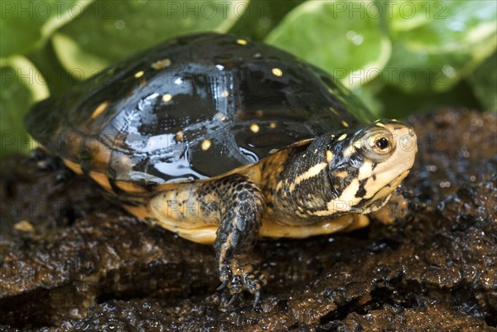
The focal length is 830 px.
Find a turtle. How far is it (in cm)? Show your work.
Position in the image: (227, 146)
Edges: (28, 113), (402, 175)
Span in the image = √((402 - 28)² + (175 - 113)²) = 379 px
Actual span ≈ 10.5 cm
Depth = focal length · actual span / span in the image = 830 · 10.5 / 379 = 23.0 cm
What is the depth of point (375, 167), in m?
0.202
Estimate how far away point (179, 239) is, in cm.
23.8
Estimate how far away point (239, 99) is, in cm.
22.8
